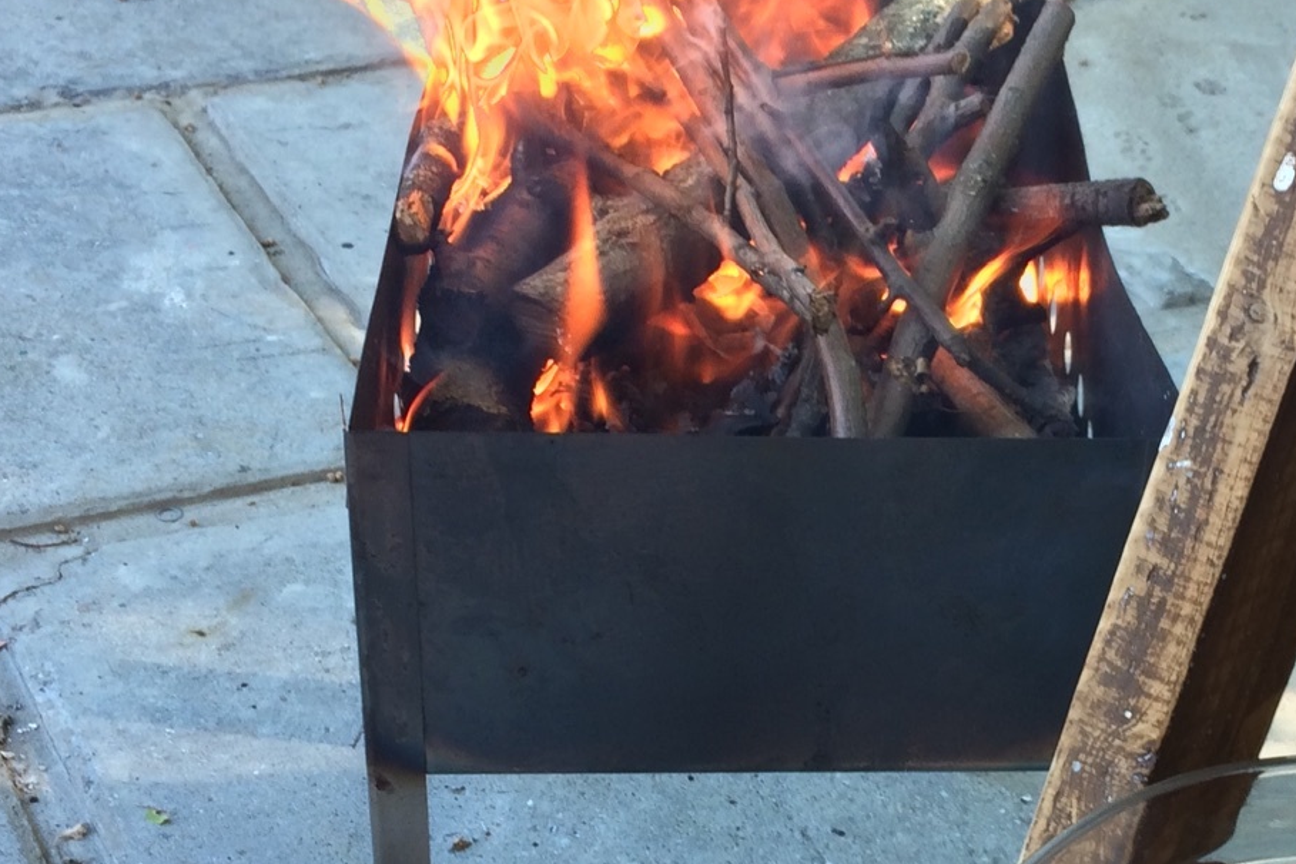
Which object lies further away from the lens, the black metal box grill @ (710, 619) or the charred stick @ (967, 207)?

The charred stick

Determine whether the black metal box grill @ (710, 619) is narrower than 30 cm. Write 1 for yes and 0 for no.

0

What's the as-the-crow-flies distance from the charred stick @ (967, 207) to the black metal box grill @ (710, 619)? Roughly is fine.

11 in

